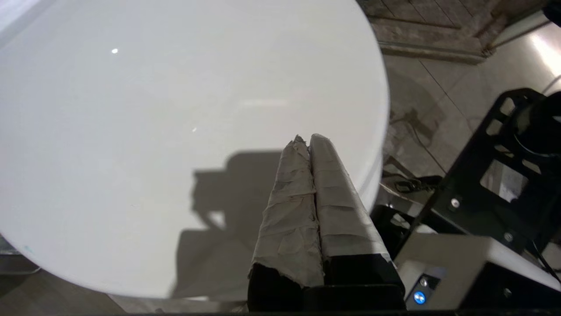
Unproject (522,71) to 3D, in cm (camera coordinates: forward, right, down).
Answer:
(103.4, 87.7, -34.0)

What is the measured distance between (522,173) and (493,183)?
1.90 inches

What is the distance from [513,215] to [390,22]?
682 millimetres

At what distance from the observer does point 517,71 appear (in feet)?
3.376

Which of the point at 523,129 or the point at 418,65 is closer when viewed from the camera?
the point at 523,129

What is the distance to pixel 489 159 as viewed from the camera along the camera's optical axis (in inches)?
18.39

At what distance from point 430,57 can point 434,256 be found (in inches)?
32.17

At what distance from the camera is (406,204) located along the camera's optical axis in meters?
0.659

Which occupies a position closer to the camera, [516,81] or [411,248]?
[411,248]

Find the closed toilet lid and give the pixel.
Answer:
(175, 131)

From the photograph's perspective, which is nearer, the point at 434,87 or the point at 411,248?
the point at 411,248

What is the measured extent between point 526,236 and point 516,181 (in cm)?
8.7

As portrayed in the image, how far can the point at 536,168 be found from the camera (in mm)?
457

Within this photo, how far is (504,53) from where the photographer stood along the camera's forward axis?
3.366ft

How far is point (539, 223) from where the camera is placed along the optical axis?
44.5 cm

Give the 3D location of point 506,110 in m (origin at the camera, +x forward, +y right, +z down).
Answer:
(0.480, 0.381, -0.092)

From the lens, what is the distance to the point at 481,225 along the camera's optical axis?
45.1 cm

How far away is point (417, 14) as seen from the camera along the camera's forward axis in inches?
35.99
